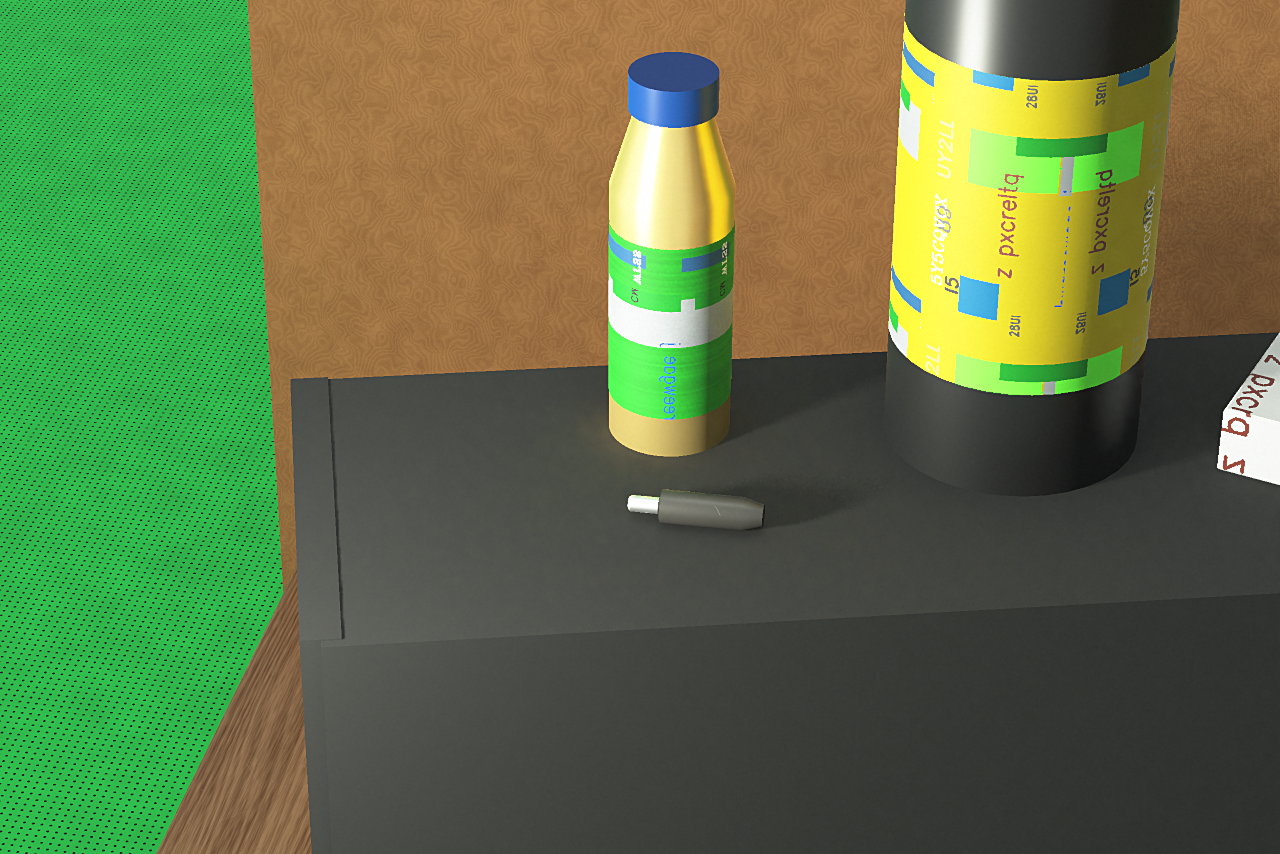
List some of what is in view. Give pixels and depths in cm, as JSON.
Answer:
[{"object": "bottle", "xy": [671, 262], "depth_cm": 111.2}]

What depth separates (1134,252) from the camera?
1100 mm

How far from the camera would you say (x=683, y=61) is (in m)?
1.10

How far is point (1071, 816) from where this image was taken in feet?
3.69

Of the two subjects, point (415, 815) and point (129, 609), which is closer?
point (415, 815)

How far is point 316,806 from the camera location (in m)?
1.09

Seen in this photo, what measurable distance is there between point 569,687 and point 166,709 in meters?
2.25

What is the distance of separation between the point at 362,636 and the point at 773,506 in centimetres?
15.3

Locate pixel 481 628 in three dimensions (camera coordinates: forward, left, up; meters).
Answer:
(1.065, 0.050, -0.064)

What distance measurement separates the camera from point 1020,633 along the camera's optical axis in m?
1.08

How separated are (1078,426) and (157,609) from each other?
7.836 ft

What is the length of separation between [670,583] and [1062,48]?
0.695 feet

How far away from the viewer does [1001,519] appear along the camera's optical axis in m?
1.12

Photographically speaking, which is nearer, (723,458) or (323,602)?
(323,602)

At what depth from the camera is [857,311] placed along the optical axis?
197.1 centimetres

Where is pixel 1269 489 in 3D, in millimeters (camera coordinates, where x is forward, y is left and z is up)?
(1137, -213, -21)

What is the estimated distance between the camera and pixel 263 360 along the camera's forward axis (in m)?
3.84

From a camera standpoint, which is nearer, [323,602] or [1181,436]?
[323,602]
